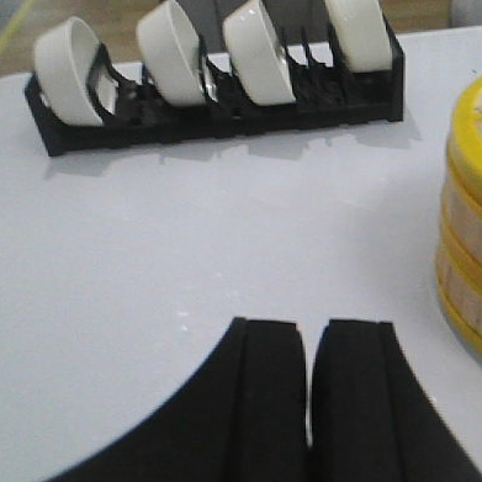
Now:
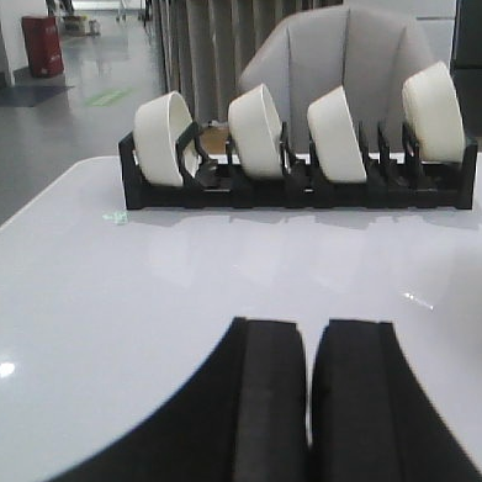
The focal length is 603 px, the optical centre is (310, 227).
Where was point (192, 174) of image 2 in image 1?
[111, 109]
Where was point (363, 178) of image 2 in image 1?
[291, 99]
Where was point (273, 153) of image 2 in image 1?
[192, 82]
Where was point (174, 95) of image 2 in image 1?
[74, 22]
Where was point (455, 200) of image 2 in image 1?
[386, 112]
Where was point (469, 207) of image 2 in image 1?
[400, 119]
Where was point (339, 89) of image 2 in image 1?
[255, 1]
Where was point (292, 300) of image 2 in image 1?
[233, 263]
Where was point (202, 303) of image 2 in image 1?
[145, 279]
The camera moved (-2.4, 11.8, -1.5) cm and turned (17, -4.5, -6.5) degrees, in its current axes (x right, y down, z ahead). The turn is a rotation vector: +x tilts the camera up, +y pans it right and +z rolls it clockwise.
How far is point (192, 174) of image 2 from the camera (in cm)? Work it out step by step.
Match in image 1: (111, 109)
Lens distortion: small
Corrected for the turn = (111, 109) rotated by (-17, 4.5, 6.5) degrees = (170, 272)
Shift in y = 272 - 174 = 98 px
Pixels from centre = 272 - 227 = 45 px
Depth = (focal length × move down - pixels from centre × move ahead) / shift = (603 × 11.8 - 45 × (-1.5)) / 98 = (7115.4 - (-67.5)) / 98 = 7182.9 / 98 = 73.3 cm
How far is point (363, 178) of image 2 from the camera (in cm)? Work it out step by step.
Match in image 1: (291, 99)
Lens distortion: small
Corrected for the turn = (291, 99) rotated by (-17, 4.5, 6.5) degrees = (343, 281)
Shift in y = 281 - 178 = 103 px
Pixels from centre = 281 - 227 = 54 px
Depth = (focal length × move down - pixels from centre × move ahead) / shift = (603 × 11.8 - 54 × (-1.5)) / 103 = (7115.4 - (-81)) / 103 = 7196.4 / 103 = 69.9 cm
